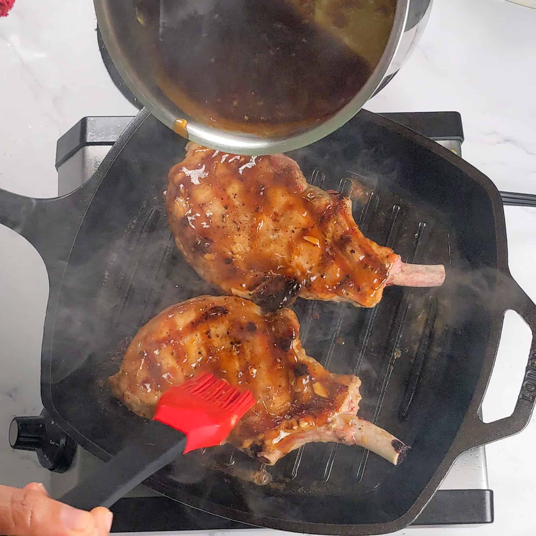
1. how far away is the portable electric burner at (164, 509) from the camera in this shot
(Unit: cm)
48.0
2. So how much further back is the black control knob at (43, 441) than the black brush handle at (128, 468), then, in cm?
8.1
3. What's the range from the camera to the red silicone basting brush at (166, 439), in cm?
41.5
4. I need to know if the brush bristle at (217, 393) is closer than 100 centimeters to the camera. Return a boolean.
True
